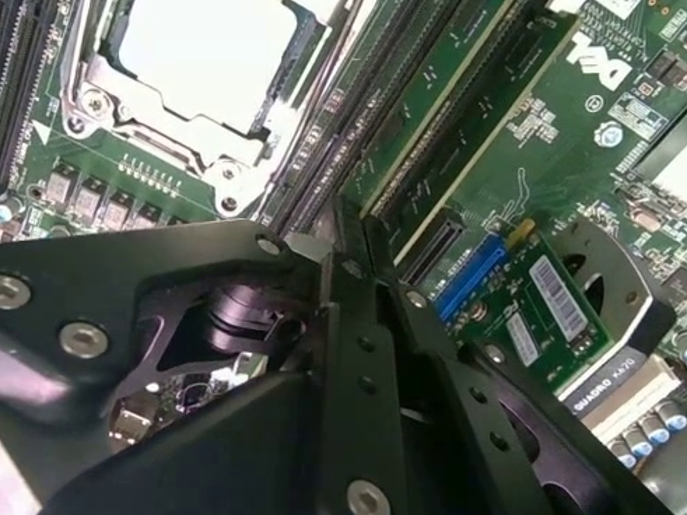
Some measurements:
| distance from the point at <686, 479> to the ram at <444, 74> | 19.3 cm |
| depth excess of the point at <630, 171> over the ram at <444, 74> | 3.0 cm |
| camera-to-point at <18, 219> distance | 19.3 cm |
